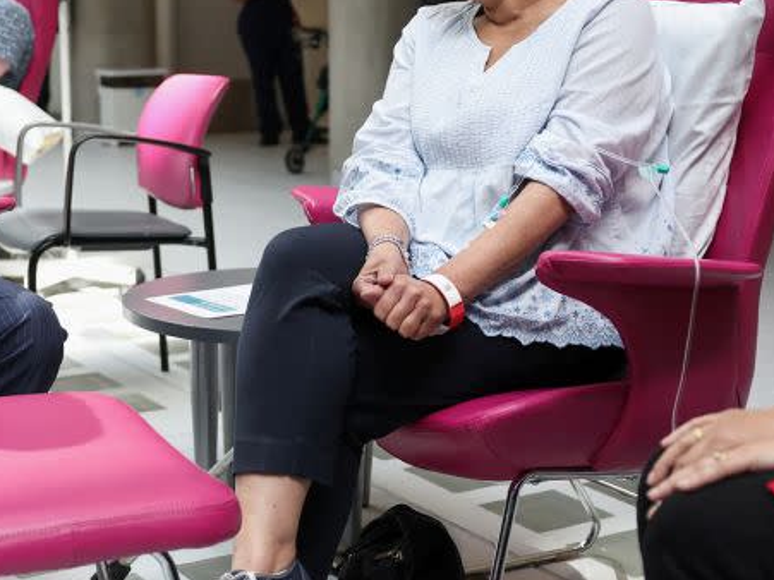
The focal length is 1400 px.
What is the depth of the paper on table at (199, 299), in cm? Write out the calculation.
Edge pixels: (147, 299), (251, 285)
Real span ≈ 18.4 cm
Apparent span = √((251 − 147)² + (299 − 285)²) = 105 px
Distance = focal length × real span / apparent span = 1400 × 18.4 / 105 = 245.3 cm
